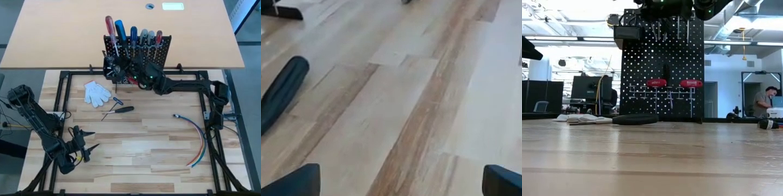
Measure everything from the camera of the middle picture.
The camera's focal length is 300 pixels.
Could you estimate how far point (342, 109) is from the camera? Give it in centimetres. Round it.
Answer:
33 cm
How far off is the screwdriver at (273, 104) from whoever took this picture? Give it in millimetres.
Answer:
310 mm
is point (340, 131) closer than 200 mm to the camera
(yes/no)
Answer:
no
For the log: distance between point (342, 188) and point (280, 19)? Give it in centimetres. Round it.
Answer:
39 cm
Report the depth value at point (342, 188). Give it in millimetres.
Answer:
244 mm
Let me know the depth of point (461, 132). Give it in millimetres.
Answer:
289 mm
